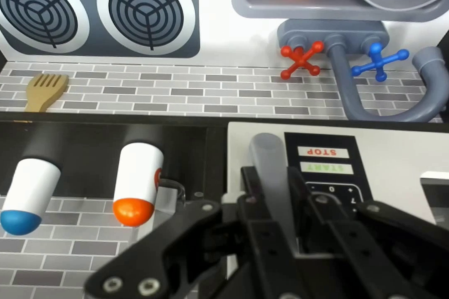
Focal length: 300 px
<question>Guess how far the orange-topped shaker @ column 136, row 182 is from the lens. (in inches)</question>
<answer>around 8 in</answer>
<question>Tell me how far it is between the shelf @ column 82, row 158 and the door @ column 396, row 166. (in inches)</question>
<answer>around 9 in</answer>
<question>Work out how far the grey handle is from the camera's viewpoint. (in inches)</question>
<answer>around 7 in</answer>
